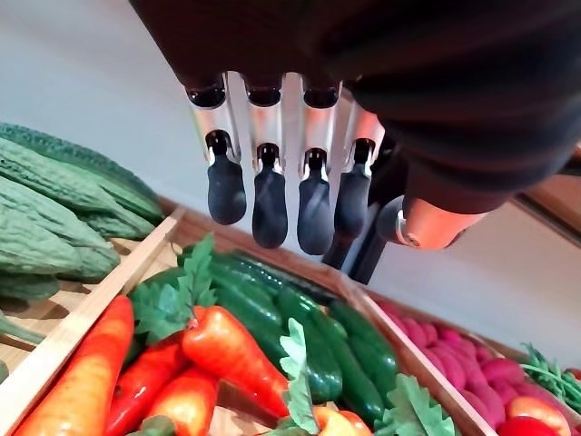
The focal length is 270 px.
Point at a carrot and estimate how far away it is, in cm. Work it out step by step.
Position in the image: (188, 400)
Endpoints: (164, 388), (211, 415)
Size in the image = √((211 − 164)² + (415 − 388)²) = 54 px
Actual size ≈ 3.3 cm
Distance = focal length × actual size ÷ size in the image = 270 × 3.3 ÷ 54 = 16.5 cm
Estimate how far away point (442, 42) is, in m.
0.052
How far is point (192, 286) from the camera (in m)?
0.213
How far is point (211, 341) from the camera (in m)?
0.182
